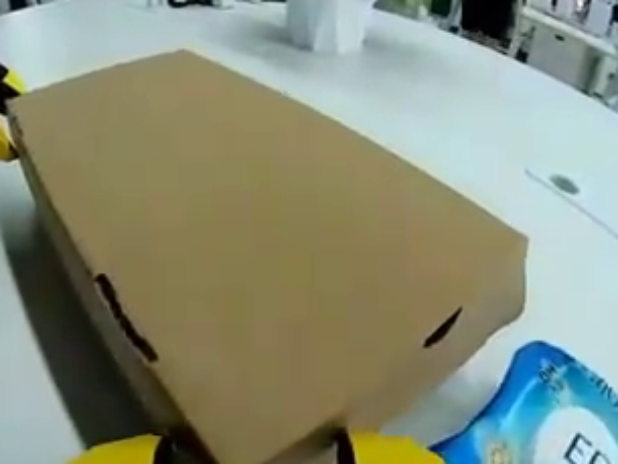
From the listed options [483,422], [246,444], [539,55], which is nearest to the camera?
[246,444]

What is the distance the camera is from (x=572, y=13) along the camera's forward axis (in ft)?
13.413

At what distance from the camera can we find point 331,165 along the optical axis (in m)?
0.189

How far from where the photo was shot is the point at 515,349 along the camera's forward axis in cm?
24.1

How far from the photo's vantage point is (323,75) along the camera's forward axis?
1.892 ft

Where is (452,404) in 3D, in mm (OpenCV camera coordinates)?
(80, 91, 208)

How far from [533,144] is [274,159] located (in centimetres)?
44.3

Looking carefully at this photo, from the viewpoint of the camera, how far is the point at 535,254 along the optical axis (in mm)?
319

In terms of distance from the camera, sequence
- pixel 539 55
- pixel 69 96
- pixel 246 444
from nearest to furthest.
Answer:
pixel 246 444
pixel 69 96
pixel 539 55

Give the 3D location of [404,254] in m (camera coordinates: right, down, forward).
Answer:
(0.034, 0.008, 0.149)

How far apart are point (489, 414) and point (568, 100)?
0.796m

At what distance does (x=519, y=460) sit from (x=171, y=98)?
26.1cm

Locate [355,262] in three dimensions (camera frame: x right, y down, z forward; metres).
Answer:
(0.016, 0.010, 0.143)

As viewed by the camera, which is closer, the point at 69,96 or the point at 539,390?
the point at 539,390

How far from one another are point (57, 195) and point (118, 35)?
28.65 inches

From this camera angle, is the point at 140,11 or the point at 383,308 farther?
the point at 140,11

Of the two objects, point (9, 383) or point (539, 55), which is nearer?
point (9, 383)

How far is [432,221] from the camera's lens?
0.165 metres

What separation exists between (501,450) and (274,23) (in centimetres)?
88.6

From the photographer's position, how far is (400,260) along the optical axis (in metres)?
0.146

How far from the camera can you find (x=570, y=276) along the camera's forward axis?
11.90 inches

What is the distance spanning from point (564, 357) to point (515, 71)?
81.3cm

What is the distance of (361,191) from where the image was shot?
0.175 metres
